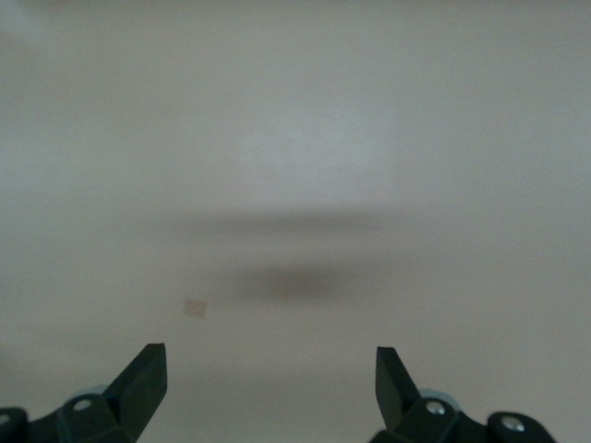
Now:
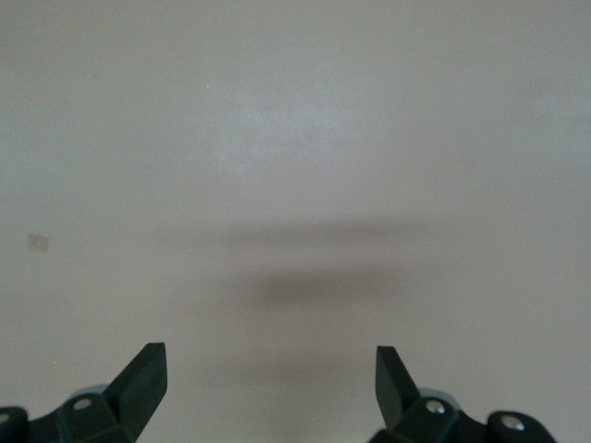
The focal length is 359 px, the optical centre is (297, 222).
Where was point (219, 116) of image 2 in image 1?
[403, 178]
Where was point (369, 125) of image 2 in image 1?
[566, 189]
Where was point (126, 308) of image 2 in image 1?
[285, 379]
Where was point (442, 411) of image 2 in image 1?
on the gripper
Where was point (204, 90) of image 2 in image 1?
[388, 151]
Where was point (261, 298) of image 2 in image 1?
[434, 372]
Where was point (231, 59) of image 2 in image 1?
[420, 118]
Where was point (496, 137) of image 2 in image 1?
out of view
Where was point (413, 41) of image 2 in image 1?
out of view
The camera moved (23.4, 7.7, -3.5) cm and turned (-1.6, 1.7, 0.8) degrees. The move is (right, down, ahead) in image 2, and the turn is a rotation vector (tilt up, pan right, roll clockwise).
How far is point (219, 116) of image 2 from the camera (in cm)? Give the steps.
In image 1: (403, 178)
Lens distortion: small
Corrected for the turn = (403, 178) rotated by (1.6, -1.7, -0.8) degrees = (391, 167)
Shift in x = 391 - 219 = 172 px
Pixels from centre = 391 - 297 = 94 px
Depth = (focal length · move right - pixels from centre · move ahead) / shift = (359 · 23.4 - 94 · (-3.5)) / 172 = (8400.6 - (-329)) / 172 = 8729.6 / 172 = 50.8 cm
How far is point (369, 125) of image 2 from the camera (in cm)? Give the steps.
In image 1: (566, 189)
Lens distortion: small
Corrected for the turn = (566, 189) rotated by (1.6, -1.7, -0.8) degrees = (550, 176)
Shift in x = 550 - 369 = 181 px
Pixels from centre = 550 - 297 = 253 px
Depth = (focal length · move right - pixels from centre · move ahead) / shift = (359 · 23.4 - 253 · (-3.5)) / 181 = (8400.6 - (-885.5)) / 181 = 9286.1 / 181 = 51.3 cm
